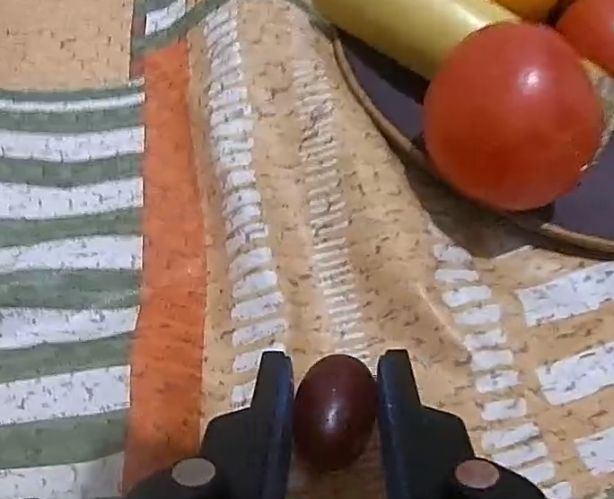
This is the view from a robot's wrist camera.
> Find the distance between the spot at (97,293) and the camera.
The camera is 6.0 in from the spot at (97,293).
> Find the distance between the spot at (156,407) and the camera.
The camera is 5.2 in from the spot at (156,407).
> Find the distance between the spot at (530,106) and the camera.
The camera is 4.7 in from the spot at (530,106).
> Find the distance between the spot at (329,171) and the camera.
The camera is 6.3 in from the spot at (329,171).
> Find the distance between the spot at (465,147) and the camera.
The camera is 5.0 in from the spot at (465,147).
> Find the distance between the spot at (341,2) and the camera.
The camera is 6.9 in from the spot at (341,2).
